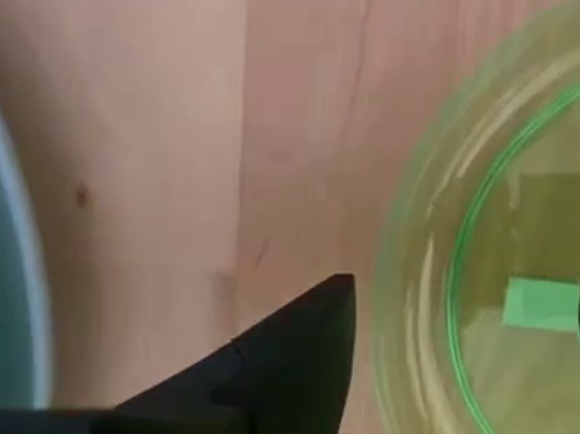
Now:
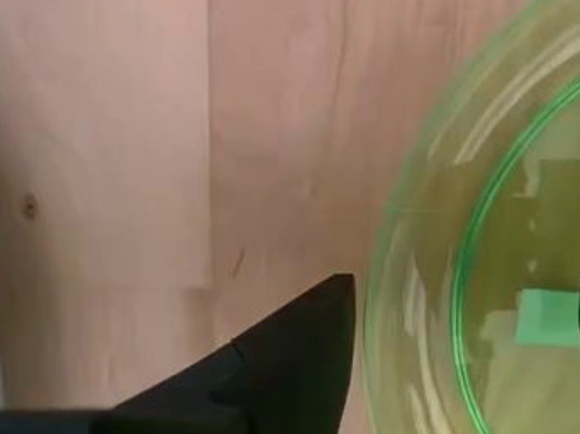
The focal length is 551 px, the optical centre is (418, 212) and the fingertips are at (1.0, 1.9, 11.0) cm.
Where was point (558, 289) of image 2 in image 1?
[542, 277]
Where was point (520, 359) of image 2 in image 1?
[507, 339]
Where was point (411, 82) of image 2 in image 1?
[415, 99]
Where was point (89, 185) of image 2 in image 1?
[134, 178]
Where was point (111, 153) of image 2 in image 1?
[155, 151]
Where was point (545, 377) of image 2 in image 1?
[531, 357]
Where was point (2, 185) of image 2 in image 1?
[60, 177]
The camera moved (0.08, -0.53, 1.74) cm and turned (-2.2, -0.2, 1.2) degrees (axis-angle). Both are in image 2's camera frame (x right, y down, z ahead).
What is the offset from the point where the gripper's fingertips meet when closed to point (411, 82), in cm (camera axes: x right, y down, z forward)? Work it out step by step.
In image 1: (415, 99)
Lens distortion: small
Without the rotation = (415, 99) rotated by (2.2, 0.2, -1.2) degrees = (414, 77)
Shift in y = 77 − 82 = -5 px, too small to triangulate
Depth ≈ 10.7 cm
Right of the camera = (x − centre x) × depth ÷ focal length = (411 − 418) × 10.7 ÷ 551 = -0.1 cm
Down from the camera = (y − centre y) × depth ÷ focal length = (82 − 212) × 10.7 ÷ 551 = -2.5 cm
From the fingertips = (right, down, depth) − fingertips = (-0.1, -2.5, 10.7) − (1.0, 1.9, 11.0) = (-1.1, -4.4, -0.3) cm
If I closed now, would that point be between the fingertips? no
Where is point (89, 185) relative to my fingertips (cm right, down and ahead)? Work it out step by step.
In image 1: (134, 178)
Lens distortion: small
Without the rotation = (134, 178) rotated by (2.2, 0.2, -1.2) degrees = (135, 163)
Shift in x = 135 − 89 = 46 px
Pixels from centre = 135 − 418 = -283 px
Depth = (focal length × move right − pixels from centre × move ahead) ÷ shift = (551 × 0.08 − (-283) × 1.74) ÷ 46 = (44.08 − (-492.42)) ÷ 46 = 536.5 ÷ 46 = 11.7 cm
Right of the camera = (x − centre x) × depth ÷ focal length = (89 − 418) × 11.7 ÷ 551 = -7.0 cm
Down from the camera = (y − centre y) × depth ÷ focal length = (185 − 212) × 11.7 ÷ 551 = -0.6 cm
From the fingertips = (right, down, depth) − fingertips = (-7.0, -0.6, 11.7) − (1.0, 1.9, 11.0) = (-8.0, -2.5, 0.7) cm
If I closed now, would that point be between the fingertips? no
